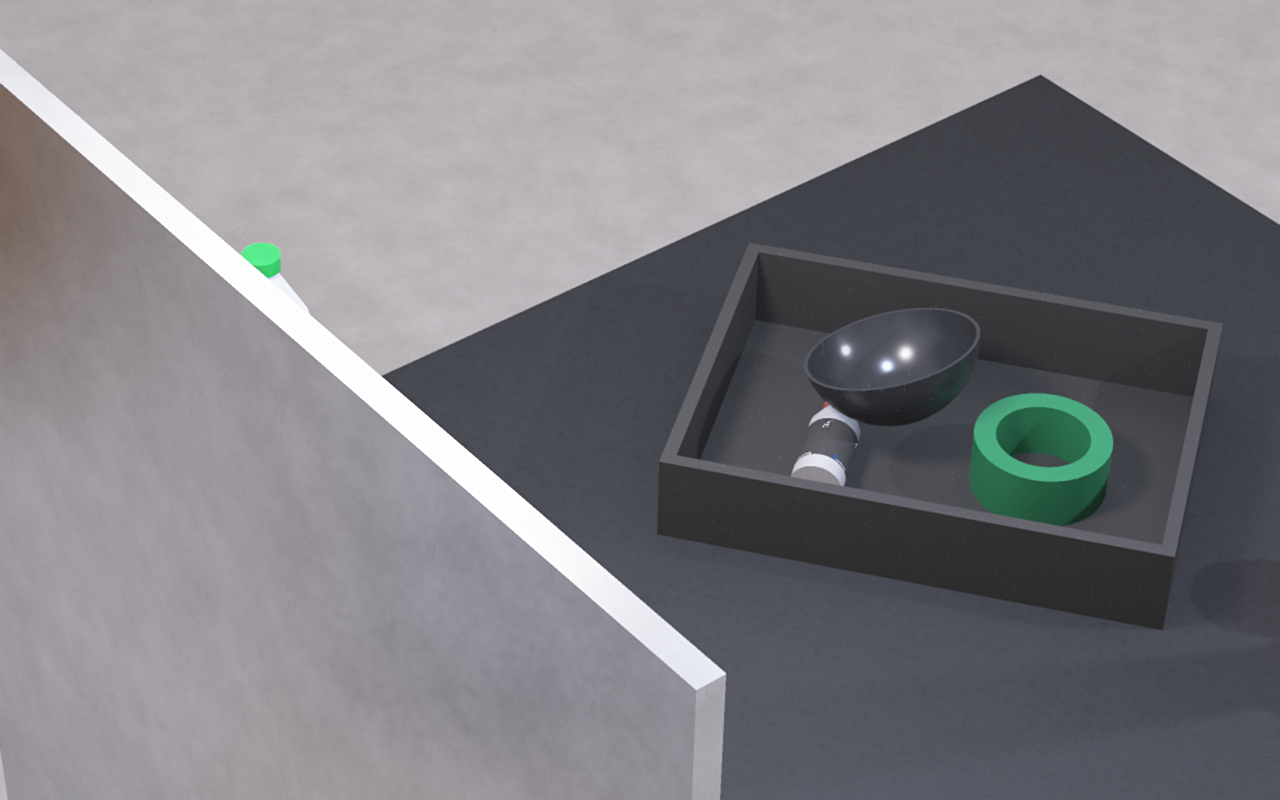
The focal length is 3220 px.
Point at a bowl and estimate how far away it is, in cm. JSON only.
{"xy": [895, 365], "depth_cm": 264.1}
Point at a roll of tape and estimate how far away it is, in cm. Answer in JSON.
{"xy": [1045, 435], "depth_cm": 261.3}
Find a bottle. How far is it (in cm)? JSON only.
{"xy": [828, 448], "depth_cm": 255.9}
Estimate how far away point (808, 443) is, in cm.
257.0
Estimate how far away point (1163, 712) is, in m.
2.40
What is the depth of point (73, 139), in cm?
204.7
